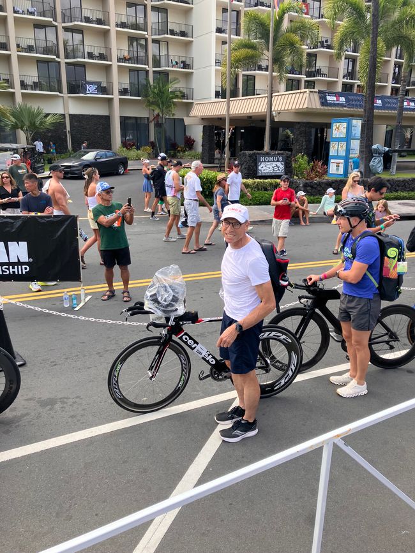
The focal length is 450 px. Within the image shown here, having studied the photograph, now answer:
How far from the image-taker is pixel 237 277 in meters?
3.51

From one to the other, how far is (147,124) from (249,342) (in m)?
42.1

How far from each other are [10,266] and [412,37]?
28026 millimetres

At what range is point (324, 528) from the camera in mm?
2879

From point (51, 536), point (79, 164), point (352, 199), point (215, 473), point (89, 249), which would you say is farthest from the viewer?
point (79, 164)

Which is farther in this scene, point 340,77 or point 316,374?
point 340,77

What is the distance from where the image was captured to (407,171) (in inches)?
1235

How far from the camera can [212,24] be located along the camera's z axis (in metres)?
39.8

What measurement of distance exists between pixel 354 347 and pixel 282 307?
253cm

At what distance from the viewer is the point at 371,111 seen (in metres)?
19.7

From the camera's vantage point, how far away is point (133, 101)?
41.4 m

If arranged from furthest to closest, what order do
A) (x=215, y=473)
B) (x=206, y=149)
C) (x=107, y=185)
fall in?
1. (x=206, y=149)
2. (x=107, y=185)
3. (x=215, y=473)

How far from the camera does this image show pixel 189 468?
136 inches

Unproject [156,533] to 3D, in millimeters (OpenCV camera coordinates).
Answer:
(-325, 1627, 2838)

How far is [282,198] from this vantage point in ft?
31.3

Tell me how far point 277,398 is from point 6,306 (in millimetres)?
4678

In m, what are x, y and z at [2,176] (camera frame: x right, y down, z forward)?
(-4.19, -2.04, 9.20)

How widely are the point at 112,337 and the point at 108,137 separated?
124 ft

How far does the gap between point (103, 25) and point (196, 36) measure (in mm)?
8777

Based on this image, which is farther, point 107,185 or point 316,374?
point 107,185

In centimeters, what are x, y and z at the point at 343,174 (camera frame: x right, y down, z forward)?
(650, -487, 2139)

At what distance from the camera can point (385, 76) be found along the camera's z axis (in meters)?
50.2

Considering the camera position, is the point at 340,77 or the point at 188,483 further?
the point at 340,77
